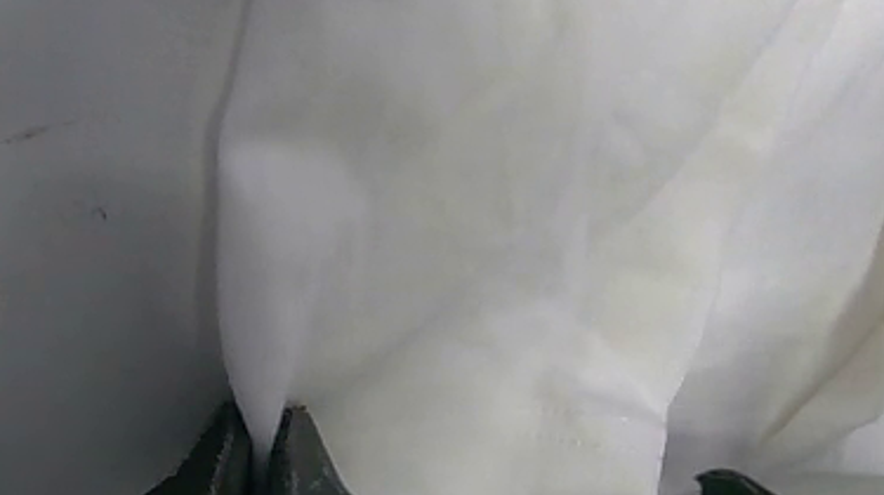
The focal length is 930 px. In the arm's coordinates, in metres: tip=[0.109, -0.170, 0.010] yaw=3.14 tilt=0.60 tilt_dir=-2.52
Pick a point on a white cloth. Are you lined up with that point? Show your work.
White cloth: pixel (609, 22)
Going straight down, the gripper lands at: (256, 412)
Error right in the image ≈ 0.059 m
Error up in the image ≈ 0.058 m
Image right, in the arm's axes = (cos(yaw), sin(yaw)) = (cos(3.14), sin(3.14)) = (-1.000, 0.002)
Image up, in the arm's axes = (-sin(yaw), cos(yaw)) = (-0.002, -1.000)
Move = error right × image right + error up × image up = 0.059 × (-1.000, 0.002) + 0.058 × (-0.002, -1.000) = (-0.059, -0.058) m
Goal = tip + move = (0.109, -0.170) + (-0.059, -0.058) = (0.050, -0.228) m
Distance to move = √((-0.059)² + (-0.058)²) = 0.083 m
Lined up (within 0.02 m)? 0.083 ≥ 0.02, so no
